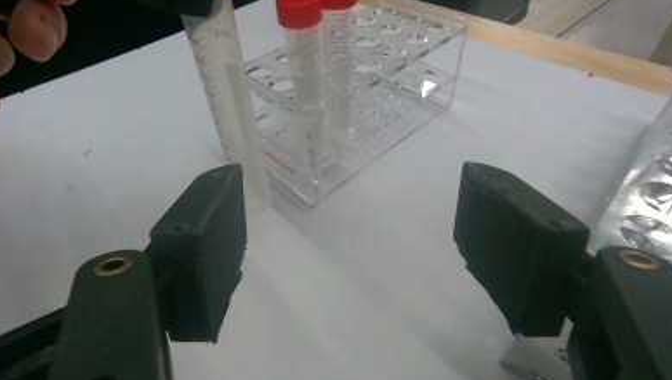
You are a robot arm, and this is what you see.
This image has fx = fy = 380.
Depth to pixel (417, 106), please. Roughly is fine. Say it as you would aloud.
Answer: Three hundred twenty millimetres.
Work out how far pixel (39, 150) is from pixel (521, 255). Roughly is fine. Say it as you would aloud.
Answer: Three hundred seventy-three millimetres.
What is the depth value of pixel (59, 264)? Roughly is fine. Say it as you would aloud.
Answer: Two hundred twenty-eight millimetres.
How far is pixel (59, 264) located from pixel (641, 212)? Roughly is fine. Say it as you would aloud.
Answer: Three hundred three millimetres.
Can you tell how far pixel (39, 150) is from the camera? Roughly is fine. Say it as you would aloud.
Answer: Three hundred nine millimetres.
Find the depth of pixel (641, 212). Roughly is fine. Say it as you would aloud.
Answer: One hundred forty-five millimetres.
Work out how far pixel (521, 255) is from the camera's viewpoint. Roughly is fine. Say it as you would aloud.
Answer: Seventy-seven millimetres.
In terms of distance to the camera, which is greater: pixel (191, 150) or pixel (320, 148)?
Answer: Pixel (191, 150).
